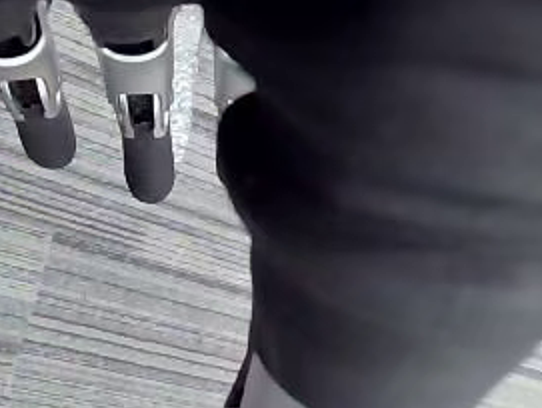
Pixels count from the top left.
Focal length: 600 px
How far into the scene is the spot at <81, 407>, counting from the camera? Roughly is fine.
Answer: Roughly 0.60 m.
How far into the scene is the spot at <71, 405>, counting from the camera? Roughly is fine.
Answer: Roughly 0.59 m.
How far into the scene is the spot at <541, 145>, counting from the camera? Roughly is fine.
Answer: Roughly 0.07 m.
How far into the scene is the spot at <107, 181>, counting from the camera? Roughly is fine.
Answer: Roughly 0.63 m.
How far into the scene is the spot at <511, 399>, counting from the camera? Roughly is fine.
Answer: Roughly 0.87 m.
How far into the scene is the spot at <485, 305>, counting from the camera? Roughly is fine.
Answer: Roughly 0.08 m.
